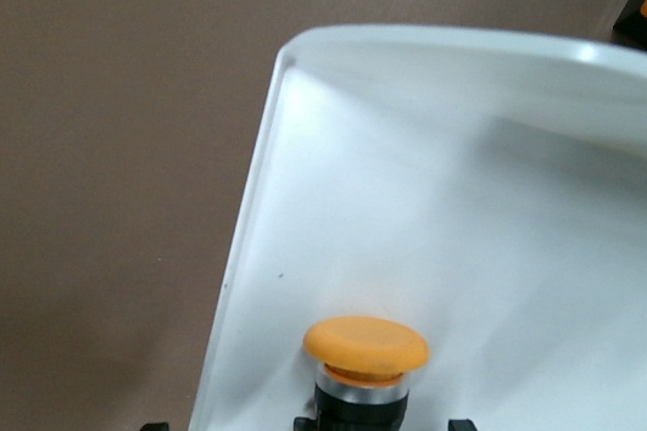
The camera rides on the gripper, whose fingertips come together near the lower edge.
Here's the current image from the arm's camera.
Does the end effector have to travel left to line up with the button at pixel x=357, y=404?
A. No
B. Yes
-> A
